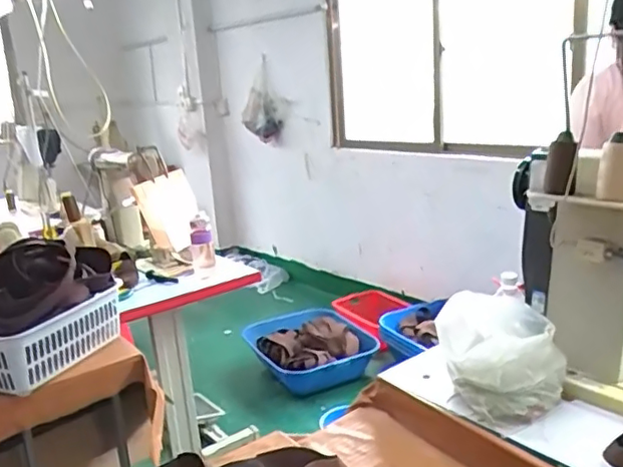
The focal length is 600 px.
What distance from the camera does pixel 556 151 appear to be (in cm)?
99.0

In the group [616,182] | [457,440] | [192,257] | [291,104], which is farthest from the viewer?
[291,104]

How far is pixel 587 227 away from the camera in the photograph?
41.03 inches

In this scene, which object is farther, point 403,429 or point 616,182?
point 403,429

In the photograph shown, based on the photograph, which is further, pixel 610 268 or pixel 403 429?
pixel 403 429

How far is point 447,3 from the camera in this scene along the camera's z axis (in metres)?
2.322

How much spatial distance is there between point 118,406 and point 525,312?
1140 millimetres

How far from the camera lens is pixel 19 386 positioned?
4.440ft

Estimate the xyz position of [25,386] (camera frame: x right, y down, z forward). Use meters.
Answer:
(-0.633, 0.339, 1.350)

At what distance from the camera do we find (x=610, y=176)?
0.957 meters

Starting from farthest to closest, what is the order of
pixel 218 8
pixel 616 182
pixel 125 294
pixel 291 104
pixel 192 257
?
1. pixel 291 104
2. pixel 218 8
3. pixel 192 257
4. pixel 125 294
5. pixel 616 182

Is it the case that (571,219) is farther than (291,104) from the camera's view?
No

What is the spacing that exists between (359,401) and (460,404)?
22.9 centimetres

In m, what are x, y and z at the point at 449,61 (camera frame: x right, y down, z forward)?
(0.583, -0.724, 2.514)

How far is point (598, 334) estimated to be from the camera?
3.592 feet

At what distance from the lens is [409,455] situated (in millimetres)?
1126

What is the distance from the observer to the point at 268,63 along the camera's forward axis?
257.9cm

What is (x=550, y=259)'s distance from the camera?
3.747ft

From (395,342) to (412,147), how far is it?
34.69 inches

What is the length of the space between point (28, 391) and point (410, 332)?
1.621m

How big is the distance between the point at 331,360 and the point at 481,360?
60.57 inches

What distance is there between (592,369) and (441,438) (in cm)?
30.9

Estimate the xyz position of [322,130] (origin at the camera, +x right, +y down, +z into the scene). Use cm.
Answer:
(5.5, -50.3, 293.7)
